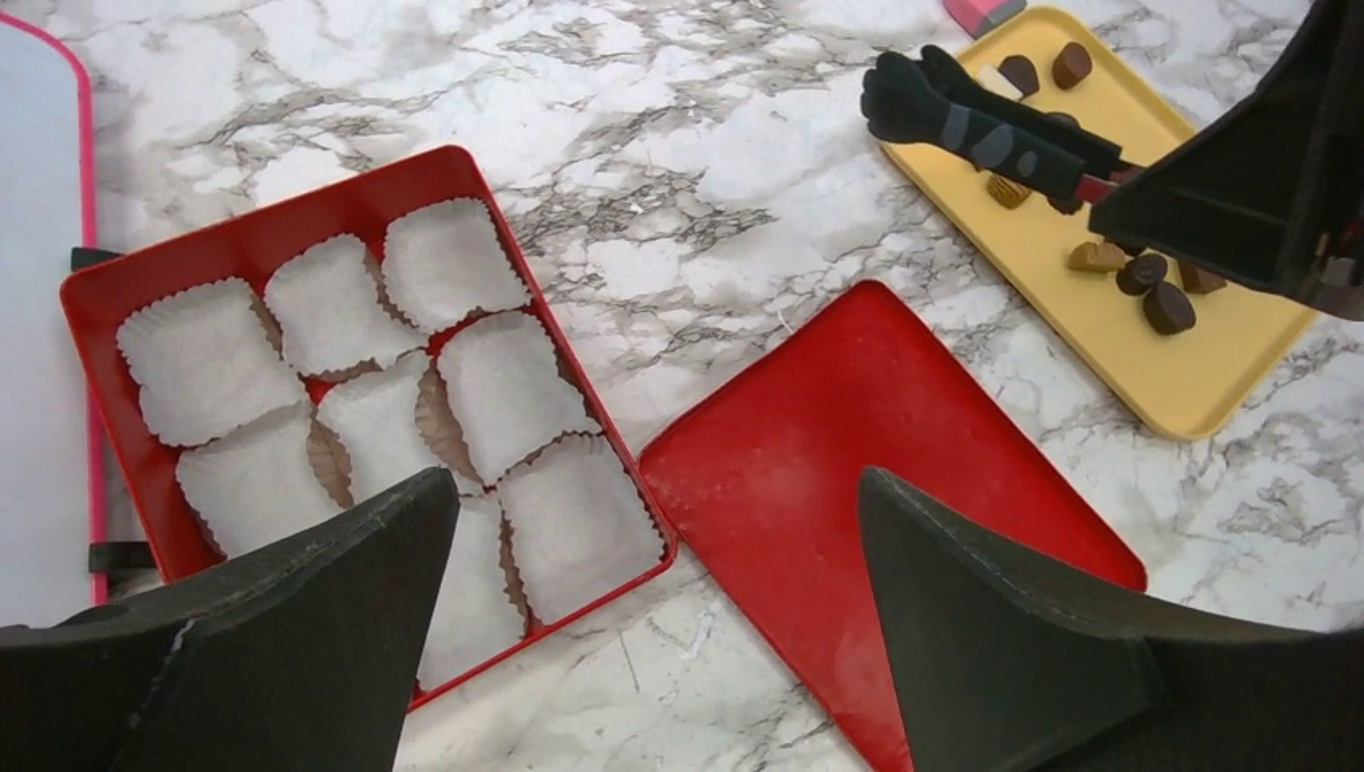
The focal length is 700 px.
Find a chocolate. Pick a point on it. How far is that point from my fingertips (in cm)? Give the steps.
Where the fingertips would meet: pixel (654, 482), depth ≈ 14.9 cm
Chocolate: pixel (1166, 306), depth ≈ 45.7 cm
Forward = object depth − fingertip depth = 45.7 − 14.9 = 30.8 cm
Right of the fingertips ≈ 32.4 cm
Down from the fingertips ≈ -7.7 cm
Distance = √(forward² + right² + down²) = √(30.8² + 32.4² + (-7.7)²) = 45.4 cm
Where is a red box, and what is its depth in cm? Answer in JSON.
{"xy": [243, 248], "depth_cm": 35.4}
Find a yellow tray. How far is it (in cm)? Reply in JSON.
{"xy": [1186, 377], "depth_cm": 46.3}
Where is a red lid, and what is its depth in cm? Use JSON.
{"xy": [859, 398], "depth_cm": 42.1}
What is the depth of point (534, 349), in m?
0.375
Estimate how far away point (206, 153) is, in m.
0.411
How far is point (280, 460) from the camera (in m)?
0.350
